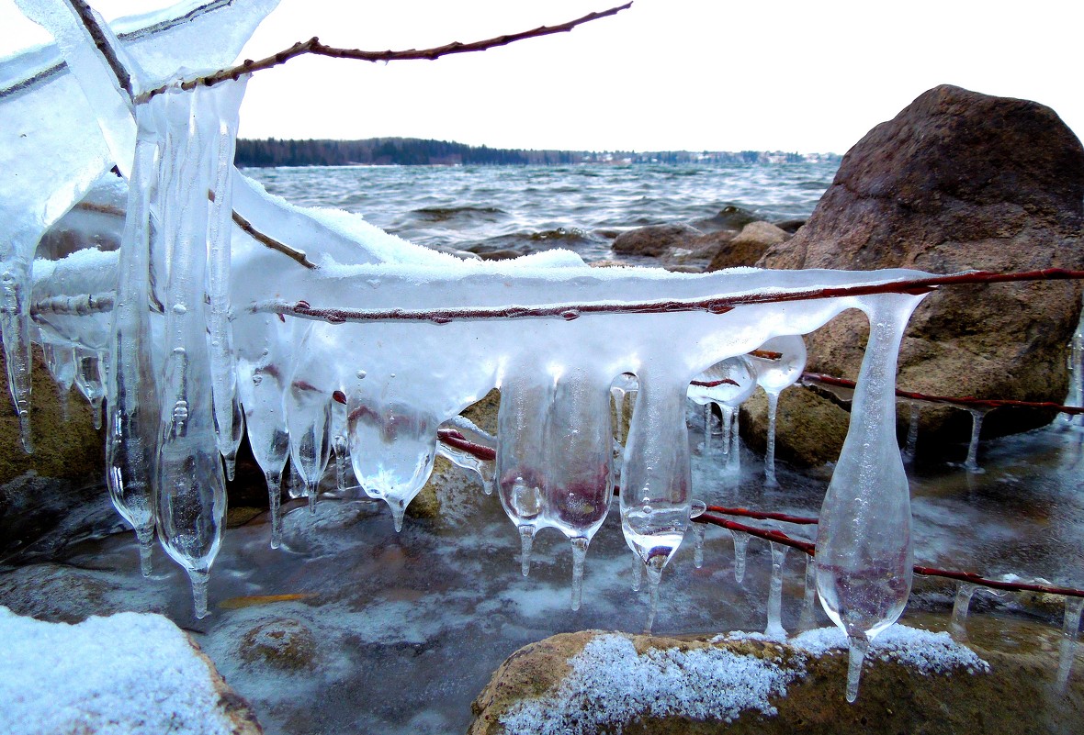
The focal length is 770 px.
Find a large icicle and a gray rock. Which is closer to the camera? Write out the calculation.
Large icicle: pixel (190, 350), depth ≈ 46.6 cm
Gray rock: pixel (656, 239), depth ≈ 253.7 cm
Comparison: 46.6 < 253.7
Closer: large icicle
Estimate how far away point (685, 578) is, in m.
0.66
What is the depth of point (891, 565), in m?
0.45
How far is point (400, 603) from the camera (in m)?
0.64
